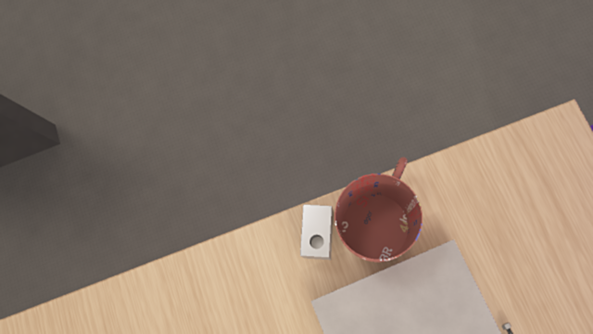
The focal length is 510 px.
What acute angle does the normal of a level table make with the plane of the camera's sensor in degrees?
75°.
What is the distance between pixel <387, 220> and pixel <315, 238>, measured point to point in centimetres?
9 centimeters.
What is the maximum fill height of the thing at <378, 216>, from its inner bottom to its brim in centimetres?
9 centimeters.
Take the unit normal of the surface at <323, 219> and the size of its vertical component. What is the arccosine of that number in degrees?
0°.
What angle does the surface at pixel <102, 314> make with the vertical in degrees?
90°.
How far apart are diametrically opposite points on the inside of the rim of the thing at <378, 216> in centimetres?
9 centimeters.
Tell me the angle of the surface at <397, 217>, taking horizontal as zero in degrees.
0°.
